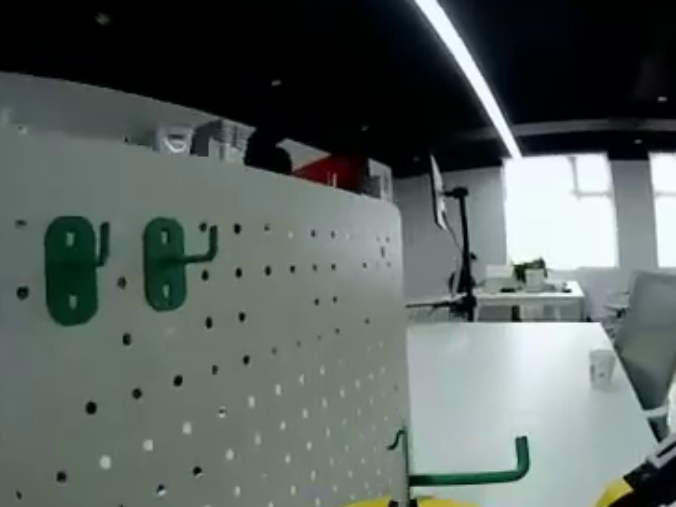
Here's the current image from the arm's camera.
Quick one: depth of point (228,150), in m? Looks like 2.73 m.
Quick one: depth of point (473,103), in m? Looks like 3.96 m.
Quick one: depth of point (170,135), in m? Looks like 2.40 m.
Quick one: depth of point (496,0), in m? Looks like 2.31 m.
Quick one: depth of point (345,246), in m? Looks like 0.33 m.
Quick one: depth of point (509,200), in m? Looks like 5.32 m.
